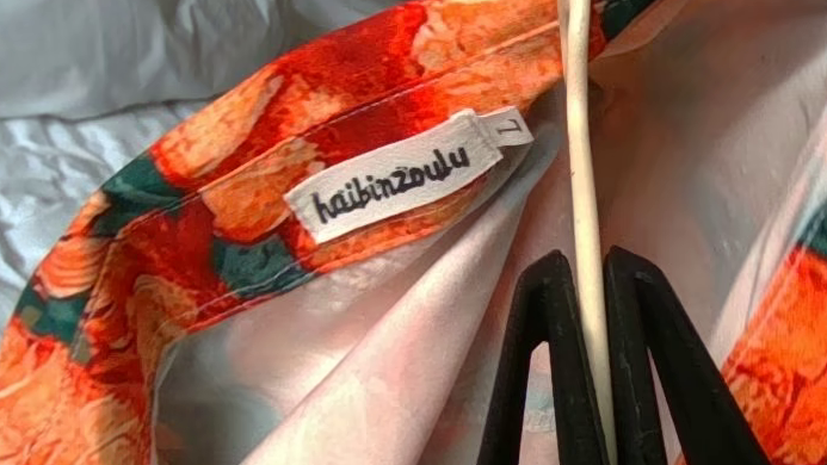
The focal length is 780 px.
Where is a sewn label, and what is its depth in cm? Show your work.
Pixel: (401, 175)
Endpoints: (298, 220), (522, 125)
Apparent span = √((522 − 298)² + (220 − 125)²) = 243 px
Physical span ≈ 5.5 cm
Depth = focal length × physical span ÷ apparent span = 780 × 5.5 ÷ 243 = 17.7 cm
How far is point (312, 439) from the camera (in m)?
0.17
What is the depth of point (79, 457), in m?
0.16
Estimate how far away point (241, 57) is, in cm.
97.1
